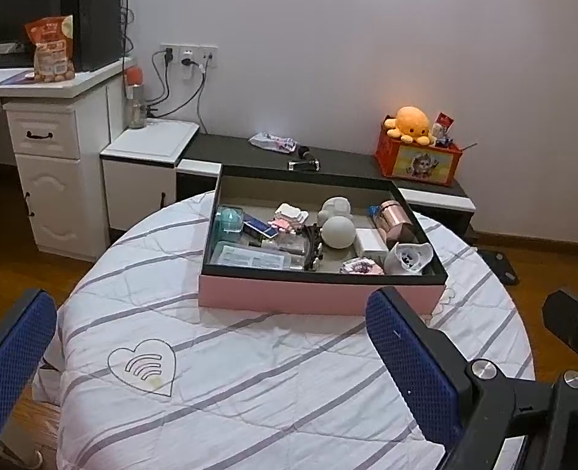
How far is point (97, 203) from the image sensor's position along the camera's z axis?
130.3cm

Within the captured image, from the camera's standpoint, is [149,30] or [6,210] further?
[6,210]

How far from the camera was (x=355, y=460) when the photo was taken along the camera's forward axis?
0.916ft

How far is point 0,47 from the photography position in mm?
1233

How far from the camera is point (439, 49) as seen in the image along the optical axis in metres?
1.391

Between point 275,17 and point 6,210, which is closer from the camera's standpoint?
point 275,17

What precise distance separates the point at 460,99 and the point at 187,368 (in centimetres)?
164.9

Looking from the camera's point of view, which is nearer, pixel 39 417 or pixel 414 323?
pixel 414 323

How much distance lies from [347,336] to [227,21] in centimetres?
137.3

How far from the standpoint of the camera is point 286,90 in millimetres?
1502

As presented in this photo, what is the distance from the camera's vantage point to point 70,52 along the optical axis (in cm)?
97.2

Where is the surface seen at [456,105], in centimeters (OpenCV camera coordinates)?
(79.7, -55.2, 153.1)

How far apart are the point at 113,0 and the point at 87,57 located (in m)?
0.284

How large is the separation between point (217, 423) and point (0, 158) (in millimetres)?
2203

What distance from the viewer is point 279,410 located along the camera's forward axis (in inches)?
12.32

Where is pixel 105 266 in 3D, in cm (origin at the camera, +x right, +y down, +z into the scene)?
(-21.9, 4.4, 41.5)

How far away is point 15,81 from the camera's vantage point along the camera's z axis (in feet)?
3.227

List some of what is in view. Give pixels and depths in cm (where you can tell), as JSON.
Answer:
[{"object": "pink cylinder", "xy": [396, 220], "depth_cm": 50.9}, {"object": "pink box", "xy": [313, 298], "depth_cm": 40.3}, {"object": "striped white quilt", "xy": [247, 419], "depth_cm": 29.8}, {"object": "low black-and-white cabinet", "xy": [338, 170]}, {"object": "teal container", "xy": [229, 220], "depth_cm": 46.2}, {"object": "white ball", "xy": [338, 233], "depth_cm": 50.0}]
